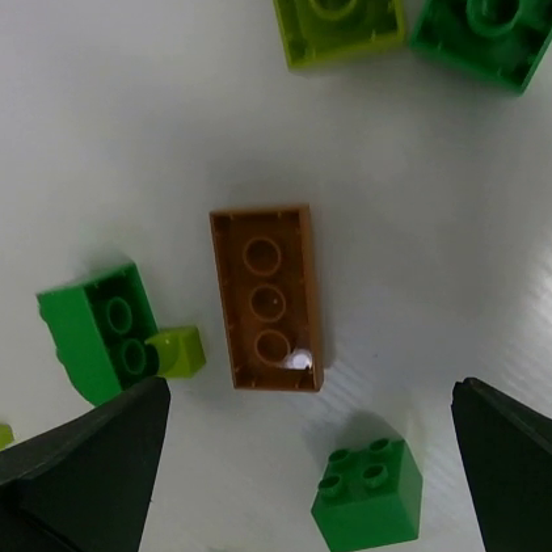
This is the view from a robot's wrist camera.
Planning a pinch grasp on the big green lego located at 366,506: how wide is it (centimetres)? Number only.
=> 4.0
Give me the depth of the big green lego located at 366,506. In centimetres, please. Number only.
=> 16.8
